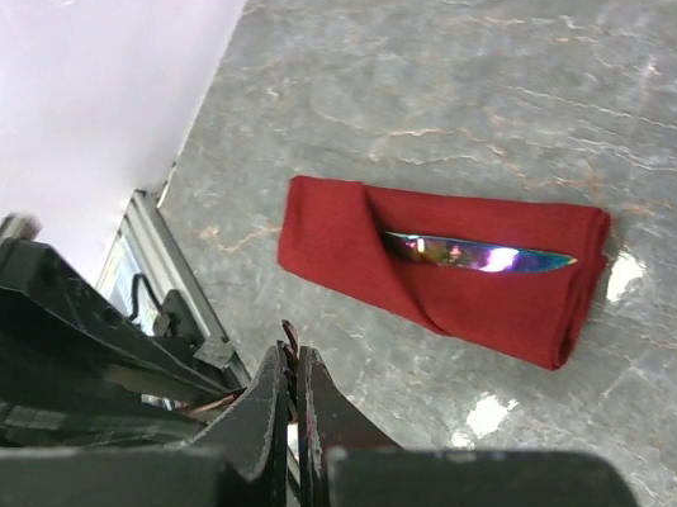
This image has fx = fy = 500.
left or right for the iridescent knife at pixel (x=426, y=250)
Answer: right
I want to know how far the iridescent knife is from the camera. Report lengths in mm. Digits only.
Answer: 336
